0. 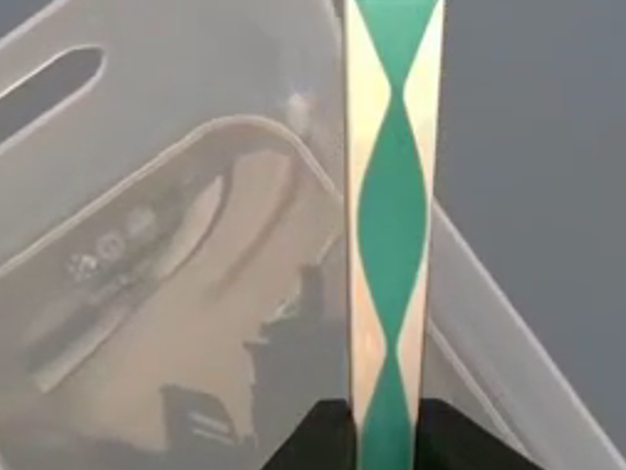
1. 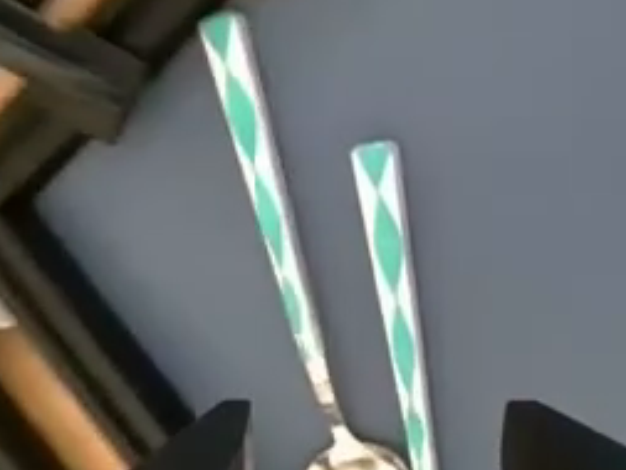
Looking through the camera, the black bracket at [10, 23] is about 21.8 cm away.
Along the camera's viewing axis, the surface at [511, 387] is 22.1 cm out.
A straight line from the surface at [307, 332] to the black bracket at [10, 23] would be 11.7 cm long.
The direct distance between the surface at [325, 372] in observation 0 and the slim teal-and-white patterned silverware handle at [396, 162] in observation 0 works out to 14.1 cm.
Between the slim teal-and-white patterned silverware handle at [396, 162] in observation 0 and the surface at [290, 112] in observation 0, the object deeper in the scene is the surface at [290, 112] in observation 0.
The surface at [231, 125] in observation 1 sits 22.4 cm from the camera.
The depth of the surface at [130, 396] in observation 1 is 23.7 cm.
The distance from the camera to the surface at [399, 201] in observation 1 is 21.9 cm.
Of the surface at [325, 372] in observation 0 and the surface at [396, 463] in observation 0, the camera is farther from the surface at [325, 372] in observation 0.
